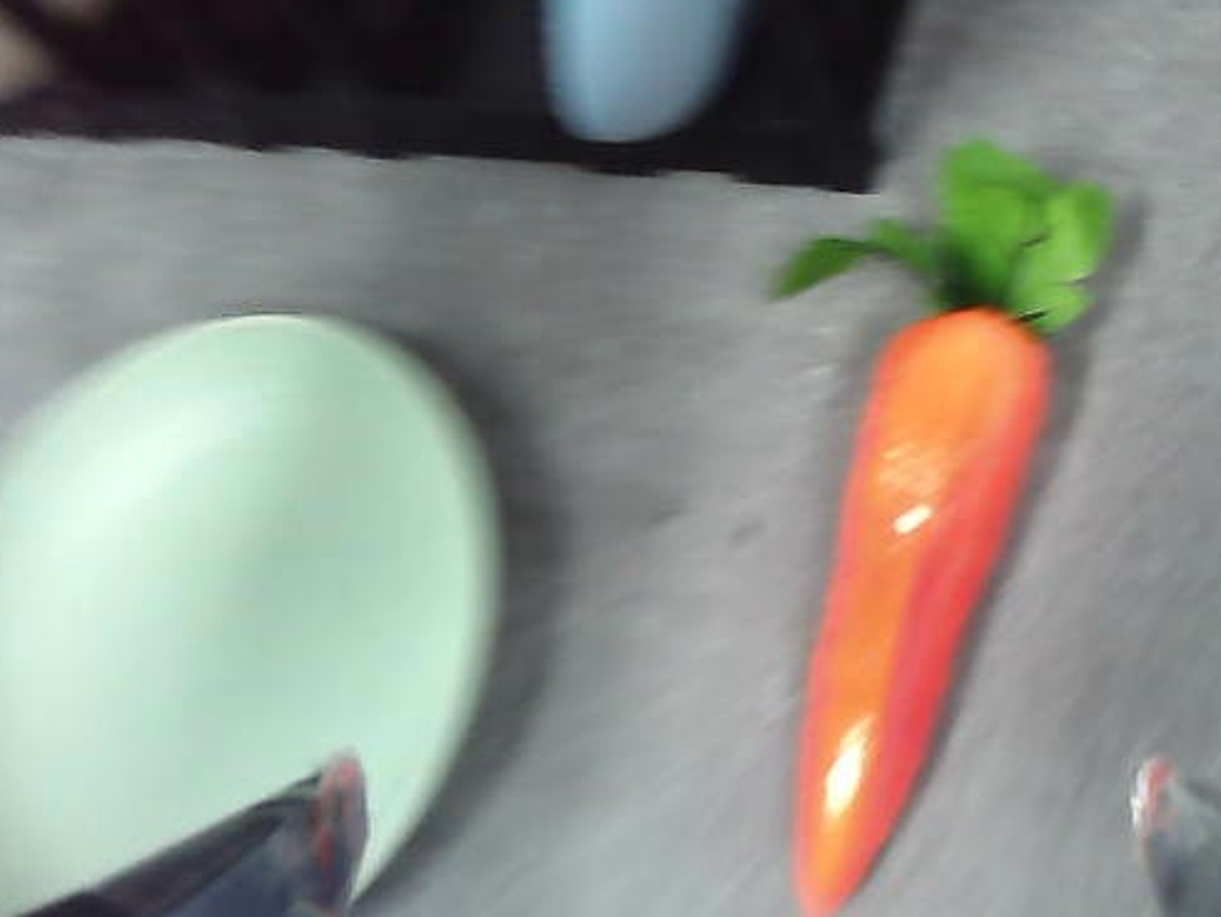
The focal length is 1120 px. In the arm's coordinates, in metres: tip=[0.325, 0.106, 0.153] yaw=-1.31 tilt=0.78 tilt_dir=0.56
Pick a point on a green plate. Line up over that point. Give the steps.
Green plate: pixel (195, 606)
Where the gripper would land: (923, 898)
Gap right in the picture: about -0.219 m
Gap up in the picture: about 0.090 m
Picture right, in the arm's axes = (cos(yaw), sin(yaw)) = (cos(-1.31), sin(-1.31)) = (0.258, -0.966)
Picture up, in the arm's axes = (-sin(yaw), cos(yaw)) = (0.966, 0.258)
Move = gap right * picture right + gap up * picture up = -0.219 * (0.258, -0.966) + 0.090 * (0.966, 0.258) = (0.030, 0.235) m
New position = tip + move = (0.325, 0.106) + (0.030, 0.235) = (0.355, 0.341) m
Distance to move = sqrt(0.030^2 + 0.235^2) = 0.237 m
Lined up to begin with (within 0.02 m)? 0.237 >= 0.02, so no
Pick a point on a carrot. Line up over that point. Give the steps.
Carrot: pixel (913, 591)
Where the gripper would land: (923, 898)
Gap right in the picture: about 0.005 m
Gap up in the picture: about 0.063 m
Picture right, in the arm's axes = (cos(yaw), sin(yaw)) = (cos(-1.31), sin(-1.31)) = (0.258, -0.966)
Picture up, in the arm's axes = (-sin(yaw), cos(yaw)) = (0.966, 0.258)
Move = gap right * picture right + gap up * picture up = 0.005 * (0.258, -0.966) + 0.063 * (0.966, 0.258) = (0.062, 0.011) m
New position = tip + move = (0.325, 0.106) + (0.062, 0.011) = (0.387, 0.117) m
Distance to move = sqrt(0.062^2 + 0.011^2) = 0.063 m
Lined up to begin with (within 0.02 m)? 0.063 >= 0.02, so no
